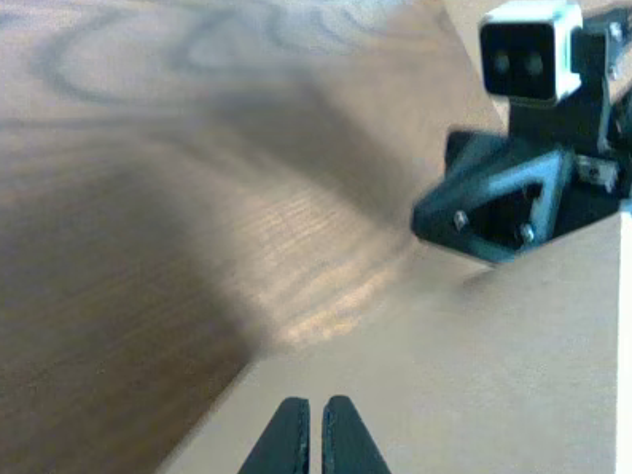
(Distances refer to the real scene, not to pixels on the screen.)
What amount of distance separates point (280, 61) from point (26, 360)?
35.2 centimetres

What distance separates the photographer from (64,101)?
310 millimetres

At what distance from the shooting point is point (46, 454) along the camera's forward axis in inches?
9.35

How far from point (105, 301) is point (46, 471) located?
88 millimetres

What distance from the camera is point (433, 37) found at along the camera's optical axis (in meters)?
0.840

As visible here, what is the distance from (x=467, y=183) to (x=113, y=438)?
0.708 feet

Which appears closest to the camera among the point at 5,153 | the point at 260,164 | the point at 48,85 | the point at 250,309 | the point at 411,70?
the point at 5,153

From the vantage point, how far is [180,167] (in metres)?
0.358

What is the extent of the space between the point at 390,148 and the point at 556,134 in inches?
13.12

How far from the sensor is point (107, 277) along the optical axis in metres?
0.291

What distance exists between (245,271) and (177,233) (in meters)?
0.058

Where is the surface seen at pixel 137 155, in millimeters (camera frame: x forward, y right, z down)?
(335, -116, -53)

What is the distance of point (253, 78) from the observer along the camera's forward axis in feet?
1.486

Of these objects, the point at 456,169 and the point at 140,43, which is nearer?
the point at 456,169

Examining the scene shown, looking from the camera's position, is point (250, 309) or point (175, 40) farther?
point (175, 40)

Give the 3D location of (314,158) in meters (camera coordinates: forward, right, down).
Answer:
(0.478, -0.002, -0.072)

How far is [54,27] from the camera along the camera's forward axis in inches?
12.68

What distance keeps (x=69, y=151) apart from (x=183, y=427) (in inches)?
6.79

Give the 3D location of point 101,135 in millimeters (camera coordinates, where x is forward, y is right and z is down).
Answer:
(320, -133, -63)

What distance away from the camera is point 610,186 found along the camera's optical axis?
24.7 centimetres

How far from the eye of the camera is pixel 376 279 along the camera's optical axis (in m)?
0.483

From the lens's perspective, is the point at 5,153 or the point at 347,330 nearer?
the point at 5,153

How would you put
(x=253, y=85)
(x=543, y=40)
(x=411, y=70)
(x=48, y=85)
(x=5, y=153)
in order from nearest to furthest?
1. (x=543, y=40)
2. (x=5, y=153)
3. (x=48, y=85)
4. (x=253, y=85)
5. (x=411, y=70)
